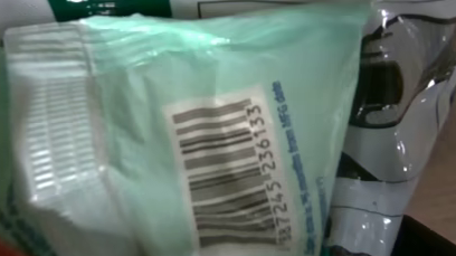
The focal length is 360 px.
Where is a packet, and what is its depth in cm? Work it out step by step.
Location: (179, 115)
Edges: (18, 161), (335, 156)
Span in pixels = √((335 - 18)² + (161 - 156)²) = 317 px
Real span ≈ 4.7 cm
Depth = focal length × real span / span in pixels = 360 × 4.7 / 317 = 5.3 cm
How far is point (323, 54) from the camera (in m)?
0.054
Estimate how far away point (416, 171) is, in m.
0.069
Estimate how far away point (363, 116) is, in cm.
6.3
